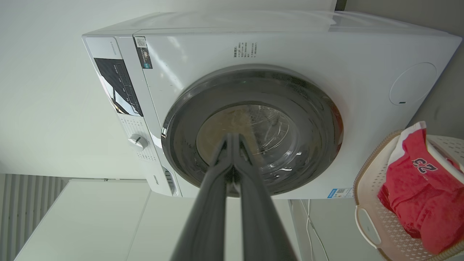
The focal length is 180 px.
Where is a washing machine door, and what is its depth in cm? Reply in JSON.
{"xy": [322, 112], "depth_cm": 40.4}
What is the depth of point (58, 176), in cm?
161.2
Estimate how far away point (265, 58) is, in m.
0.37
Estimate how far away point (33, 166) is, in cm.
153.3
